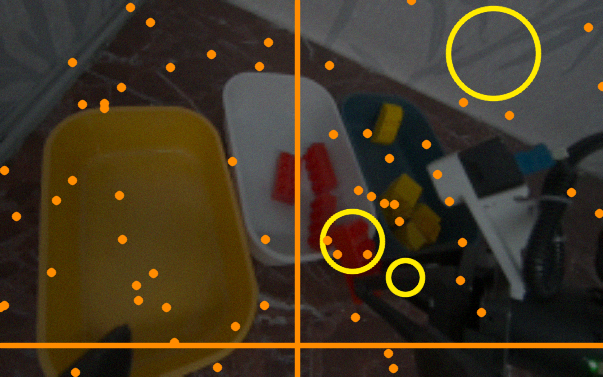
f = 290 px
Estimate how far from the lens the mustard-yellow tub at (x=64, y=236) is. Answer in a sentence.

I'd say 240 mm.

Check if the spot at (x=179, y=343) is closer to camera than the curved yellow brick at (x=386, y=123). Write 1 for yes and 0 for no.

1

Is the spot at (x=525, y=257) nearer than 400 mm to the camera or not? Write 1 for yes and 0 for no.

1

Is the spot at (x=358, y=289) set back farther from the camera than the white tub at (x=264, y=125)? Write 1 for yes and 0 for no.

0

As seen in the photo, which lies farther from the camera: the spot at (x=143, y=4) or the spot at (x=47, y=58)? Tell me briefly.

the spot at (x=143, y=4)

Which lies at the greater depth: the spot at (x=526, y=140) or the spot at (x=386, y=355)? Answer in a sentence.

The spot at (x=526, y=140) is further.

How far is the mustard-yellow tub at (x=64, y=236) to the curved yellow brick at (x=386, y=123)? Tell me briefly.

Straight line: 445 mm.

